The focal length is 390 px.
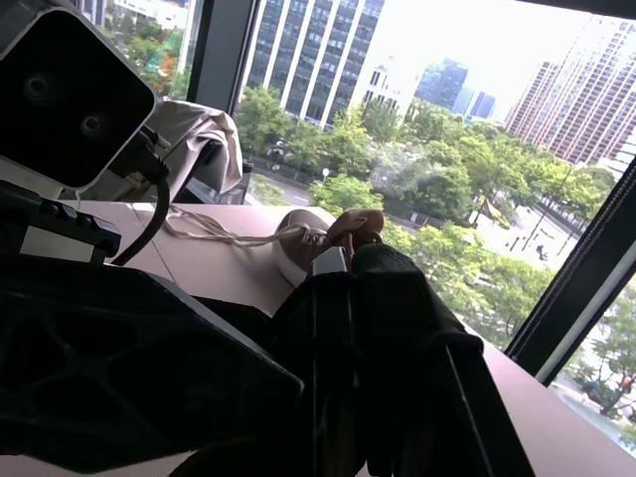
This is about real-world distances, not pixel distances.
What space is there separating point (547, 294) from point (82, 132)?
3.233ft

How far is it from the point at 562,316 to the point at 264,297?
2.242 feet

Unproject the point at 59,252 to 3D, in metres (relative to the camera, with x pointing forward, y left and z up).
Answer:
(0.107, 0.070, -0.004)

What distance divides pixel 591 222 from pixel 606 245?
0.282 feet

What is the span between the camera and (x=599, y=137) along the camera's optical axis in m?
0.852

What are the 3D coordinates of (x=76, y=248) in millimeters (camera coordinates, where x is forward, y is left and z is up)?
(109, 66, -3)

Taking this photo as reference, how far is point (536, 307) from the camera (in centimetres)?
95.0

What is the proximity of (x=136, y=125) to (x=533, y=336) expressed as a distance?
95.7 centimetres

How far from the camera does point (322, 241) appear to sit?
1.608ft

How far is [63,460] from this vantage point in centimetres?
5.2

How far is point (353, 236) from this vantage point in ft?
1.542

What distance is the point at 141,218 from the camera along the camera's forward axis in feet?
1.842

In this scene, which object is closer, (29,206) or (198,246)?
(29,206)

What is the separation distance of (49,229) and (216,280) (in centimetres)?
38.1

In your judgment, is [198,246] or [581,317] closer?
[198,246]

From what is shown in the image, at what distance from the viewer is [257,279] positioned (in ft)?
1.666

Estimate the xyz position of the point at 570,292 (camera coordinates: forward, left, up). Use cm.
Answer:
(80.0, -53.7, -11.4)

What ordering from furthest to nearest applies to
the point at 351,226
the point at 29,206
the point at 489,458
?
the point at 351,226
the point at 29,206
the point at 489,458

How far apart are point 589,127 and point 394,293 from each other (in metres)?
1.034

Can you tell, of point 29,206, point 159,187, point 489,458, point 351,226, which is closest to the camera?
point 489,458

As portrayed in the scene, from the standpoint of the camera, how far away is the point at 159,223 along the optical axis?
176 millimetres

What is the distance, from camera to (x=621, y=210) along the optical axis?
72.2 cm
